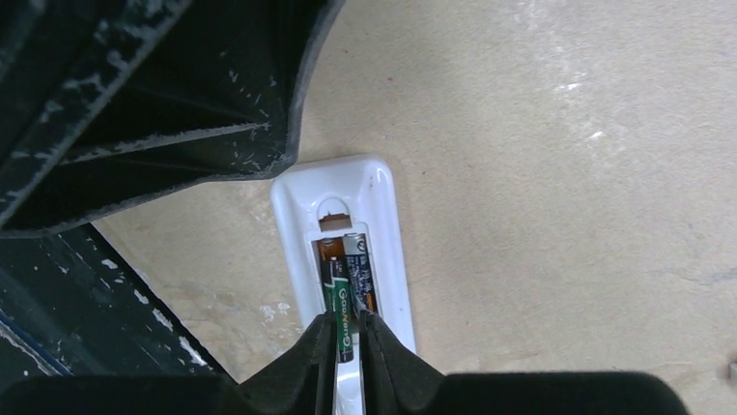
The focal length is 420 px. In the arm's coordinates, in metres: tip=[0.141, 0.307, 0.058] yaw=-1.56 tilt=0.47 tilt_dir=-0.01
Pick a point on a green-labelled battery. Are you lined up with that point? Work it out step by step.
Green-labelled battery: at (333, 270)
Spot straight below the gripper: (349, 280)
Gap right in the picture ~ -0.007 m
Gap up in the picture ~ 0.004 m
Picture right, in the arm's axes = (cos(yaw), sin(yaw)) = (cos(-1.56), sin(-1.56)) = (0.011, -1.000)
Picture up, in the arm's axes = (-sin(yaw), cos(yaw)) = (1.000, 0.011)
Move = gap right * picture right + gap up * picture up = -0.007 * (0.011, -1.000) + 0.004 * (1.000, 0.011) = (0.004, 0.007) m
Goal = tip + move = (0.141, 0.307) + (0.004, 0.007) = (0.145, 0.314) m
Distance to move = sqrt(0.004**2 + 0.007**2) = 0.008 m
Lined up (within 0.02 m)? 0.008 < 0.02, so yes
